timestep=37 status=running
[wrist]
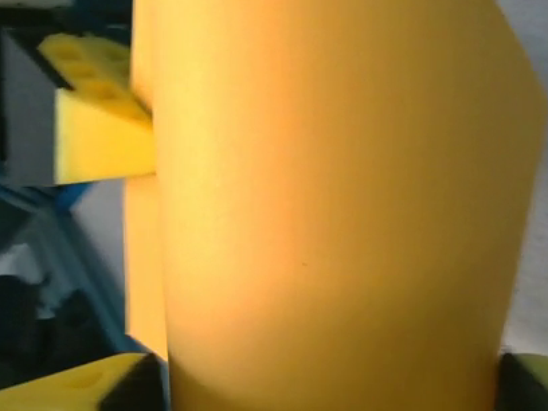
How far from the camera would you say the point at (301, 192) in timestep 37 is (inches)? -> 3
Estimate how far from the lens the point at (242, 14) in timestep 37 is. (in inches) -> 3
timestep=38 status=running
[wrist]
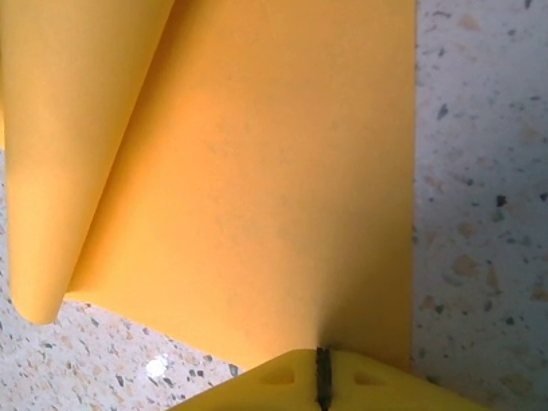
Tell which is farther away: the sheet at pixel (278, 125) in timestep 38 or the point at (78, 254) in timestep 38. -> point at (78, 254) in timestep 38
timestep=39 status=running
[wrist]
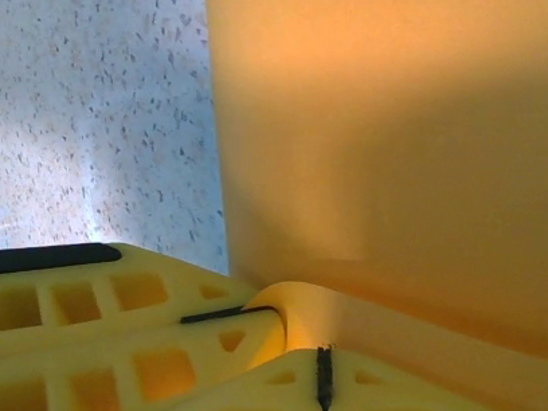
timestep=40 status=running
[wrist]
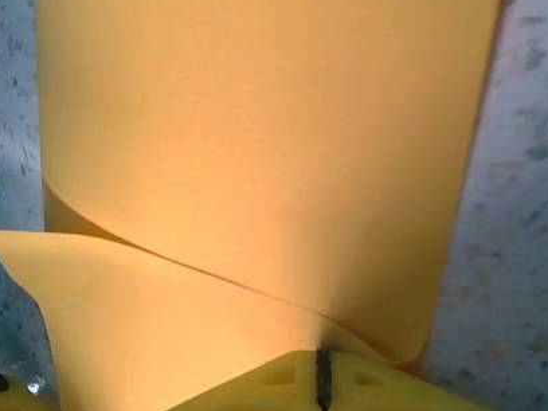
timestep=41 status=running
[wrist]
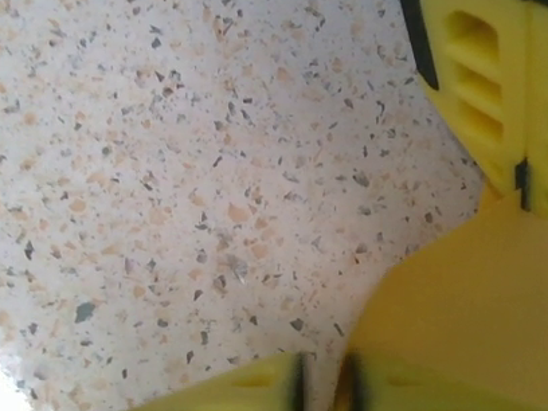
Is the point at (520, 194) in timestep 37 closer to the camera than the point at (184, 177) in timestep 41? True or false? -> True.
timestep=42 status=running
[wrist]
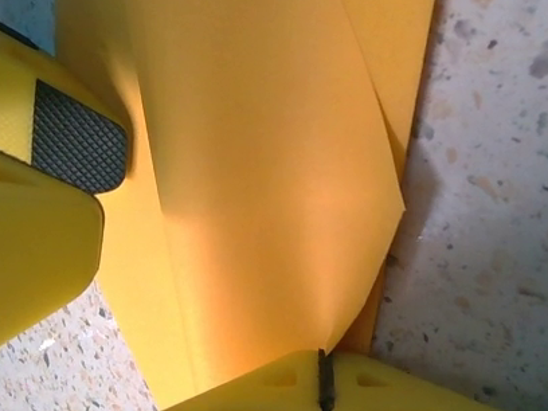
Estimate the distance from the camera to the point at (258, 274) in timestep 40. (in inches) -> 4
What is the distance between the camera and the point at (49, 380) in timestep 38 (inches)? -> 7
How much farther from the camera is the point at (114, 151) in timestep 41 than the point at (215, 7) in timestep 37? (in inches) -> 2
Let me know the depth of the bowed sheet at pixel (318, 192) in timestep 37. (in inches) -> 3
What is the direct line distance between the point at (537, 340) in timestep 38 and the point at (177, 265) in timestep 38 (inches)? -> 3
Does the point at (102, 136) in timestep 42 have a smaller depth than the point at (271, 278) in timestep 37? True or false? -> False.
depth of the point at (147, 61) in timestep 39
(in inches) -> 6
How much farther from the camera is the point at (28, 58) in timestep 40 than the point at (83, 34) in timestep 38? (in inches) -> 2
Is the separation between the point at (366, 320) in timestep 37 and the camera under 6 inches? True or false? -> True.
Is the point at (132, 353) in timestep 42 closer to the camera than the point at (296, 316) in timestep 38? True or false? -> False.
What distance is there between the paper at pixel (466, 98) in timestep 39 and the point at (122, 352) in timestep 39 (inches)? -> 3
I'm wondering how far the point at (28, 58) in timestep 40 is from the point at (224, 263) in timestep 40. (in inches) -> 3
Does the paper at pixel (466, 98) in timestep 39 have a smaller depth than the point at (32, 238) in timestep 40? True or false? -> True.
